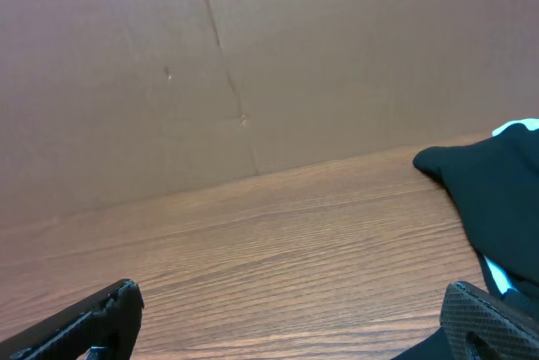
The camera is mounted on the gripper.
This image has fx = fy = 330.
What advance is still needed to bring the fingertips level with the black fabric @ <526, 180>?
Roughly 28.0cm.
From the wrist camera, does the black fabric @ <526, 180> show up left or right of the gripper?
Right, no doubt.
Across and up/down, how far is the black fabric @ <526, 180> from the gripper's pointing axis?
Shift 28.0cm to the right and 9.1cm down.
